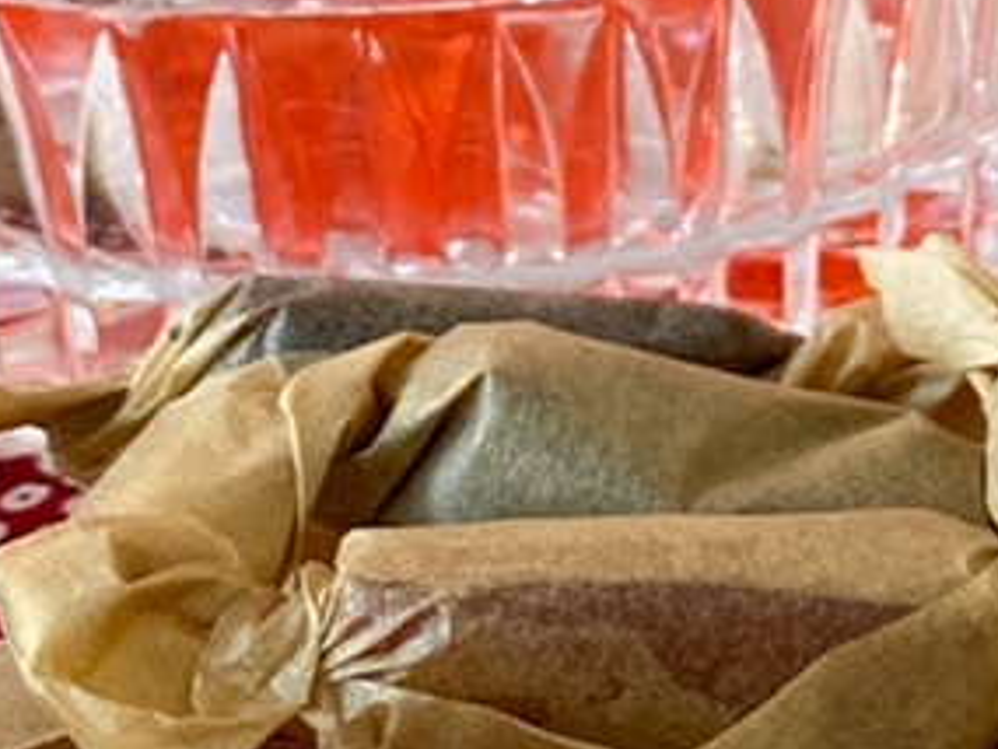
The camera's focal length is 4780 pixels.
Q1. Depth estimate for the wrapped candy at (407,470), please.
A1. ~10.7in

